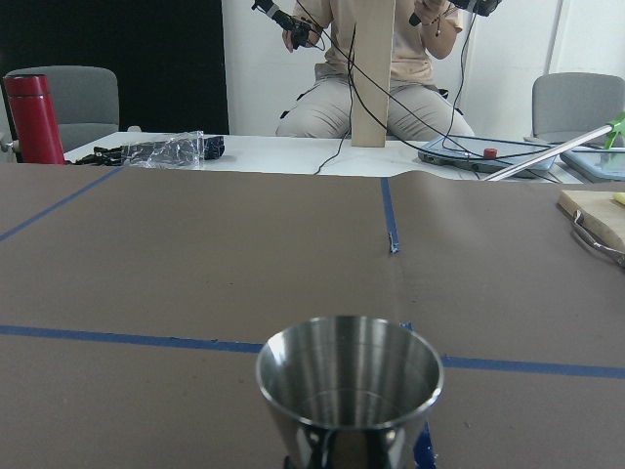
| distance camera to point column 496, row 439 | 9.7 inches |
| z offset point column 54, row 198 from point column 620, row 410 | 12.2 inches |
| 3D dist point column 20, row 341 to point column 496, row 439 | 12.4 inches |
